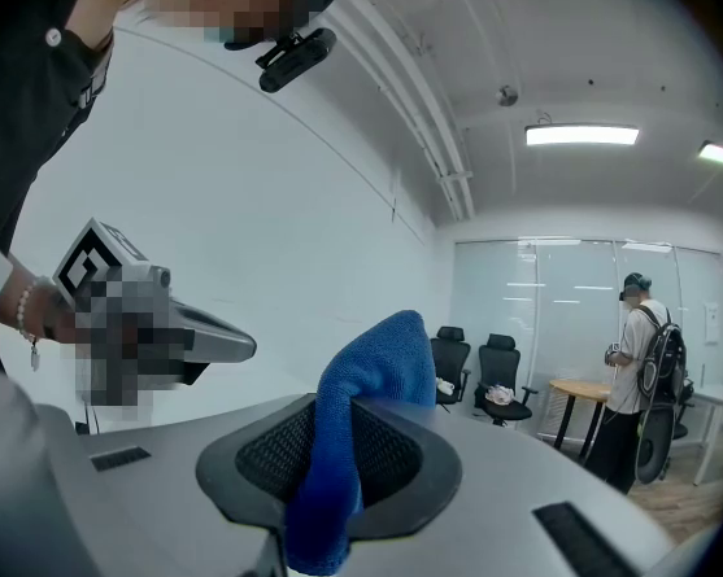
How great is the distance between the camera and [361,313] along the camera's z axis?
1413mm

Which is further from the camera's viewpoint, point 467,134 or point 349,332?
point 467,134

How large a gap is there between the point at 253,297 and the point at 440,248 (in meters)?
2.62

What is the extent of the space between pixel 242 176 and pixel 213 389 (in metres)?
0.94

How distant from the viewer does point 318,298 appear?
1.09 m

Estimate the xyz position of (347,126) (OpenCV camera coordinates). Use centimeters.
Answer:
(-8.2, -125.5, 127.7)

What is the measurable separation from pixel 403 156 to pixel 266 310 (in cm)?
221.3

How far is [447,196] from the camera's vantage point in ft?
7.39

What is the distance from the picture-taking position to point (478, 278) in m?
2.42

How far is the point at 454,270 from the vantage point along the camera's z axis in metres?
2.61

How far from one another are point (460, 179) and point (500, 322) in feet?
5.64

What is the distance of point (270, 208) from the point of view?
849 millimetres

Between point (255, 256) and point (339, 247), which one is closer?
point (255, 256)

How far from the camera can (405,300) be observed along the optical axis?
1985 mm

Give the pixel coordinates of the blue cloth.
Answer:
[335, 437]

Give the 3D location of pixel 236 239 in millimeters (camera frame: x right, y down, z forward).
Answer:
(-525, -217, 728)

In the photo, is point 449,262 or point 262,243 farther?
point 449,262

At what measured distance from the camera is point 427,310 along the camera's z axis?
2.54 metres
